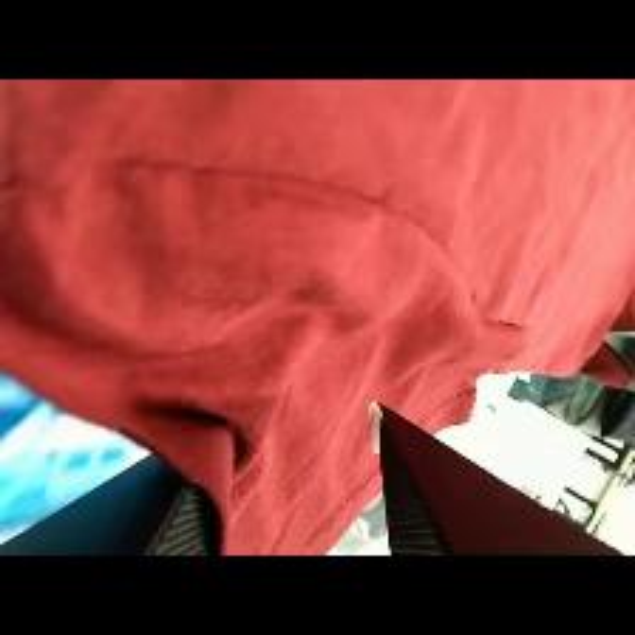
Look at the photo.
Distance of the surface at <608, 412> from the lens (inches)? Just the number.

29.6

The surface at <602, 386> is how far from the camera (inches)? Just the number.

29.5

